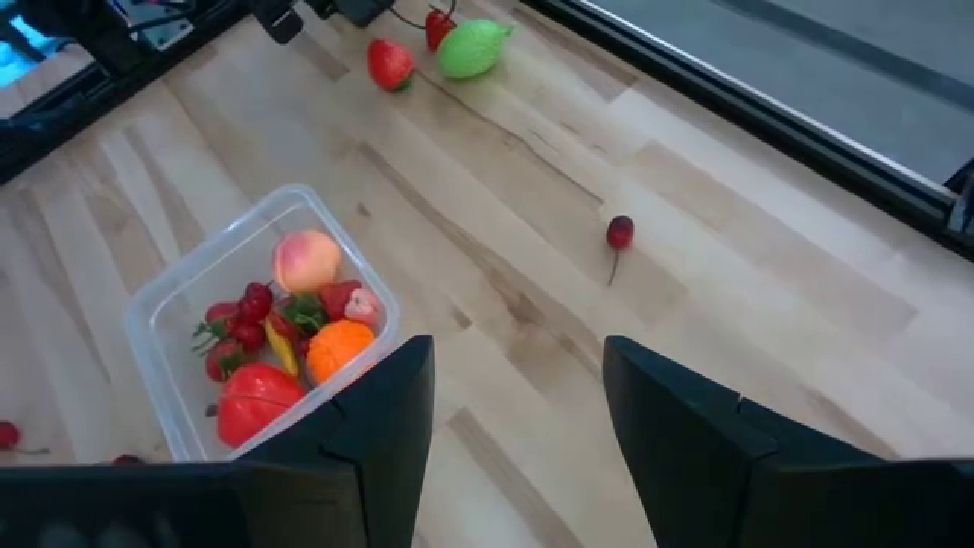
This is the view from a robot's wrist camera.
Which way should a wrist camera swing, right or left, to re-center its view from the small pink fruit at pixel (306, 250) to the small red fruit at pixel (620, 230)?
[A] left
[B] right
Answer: [B]
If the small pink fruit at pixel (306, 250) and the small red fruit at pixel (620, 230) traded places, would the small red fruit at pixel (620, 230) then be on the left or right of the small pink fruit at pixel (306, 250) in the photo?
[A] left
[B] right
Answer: [A]
